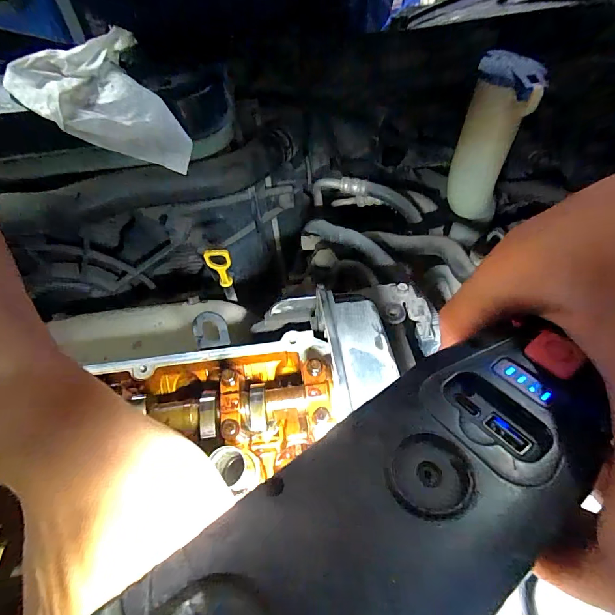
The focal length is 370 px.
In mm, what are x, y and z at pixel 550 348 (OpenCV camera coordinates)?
(82, 14, 125)

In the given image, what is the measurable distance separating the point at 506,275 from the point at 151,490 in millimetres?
176

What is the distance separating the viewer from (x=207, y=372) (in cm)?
33.8

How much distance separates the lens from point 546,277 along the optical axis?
12.4 cm

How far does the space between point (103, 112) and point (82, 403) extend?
0.290m

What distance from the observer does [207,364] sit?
339 mm

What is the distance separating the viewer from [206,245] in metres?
0.567

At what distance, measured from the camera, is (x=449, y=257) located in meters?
0.372

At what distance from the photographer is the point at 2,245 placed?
25.2 cm

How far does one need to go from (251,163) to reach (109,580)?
40.2 cm

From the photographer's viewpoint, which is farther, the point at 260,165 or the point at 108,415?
the point at 260,165

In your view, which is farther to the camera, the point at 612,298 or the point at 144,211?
the point at 144,211

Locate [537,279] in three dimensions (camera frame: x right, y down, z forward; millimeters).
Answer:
(78, -9, 126)

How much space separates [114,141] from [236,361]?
0.236m

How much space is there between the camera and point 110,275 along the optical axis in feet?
1.844

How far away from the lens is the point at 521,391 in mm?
119

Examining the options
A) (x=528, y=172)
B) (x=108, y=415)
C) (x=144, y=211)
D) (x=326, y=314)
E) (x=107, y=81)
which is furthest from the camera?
(x=144, y=211)

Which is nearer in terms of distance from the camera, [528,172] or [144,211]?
[528,172]

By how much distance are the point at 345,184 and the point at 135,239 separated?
324mm

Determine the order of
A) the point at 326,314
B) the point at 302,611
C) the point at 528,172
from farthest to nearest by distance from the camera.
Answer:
1. the point at 528,172
2. the point at 326,314
3. the point at 302,611

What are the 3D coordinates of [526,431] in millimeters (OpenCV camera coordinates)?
(66, 38, 112)

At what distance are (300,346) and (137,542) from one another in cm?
19.8

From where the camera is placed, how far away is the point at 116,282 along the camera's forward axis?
0.574 m
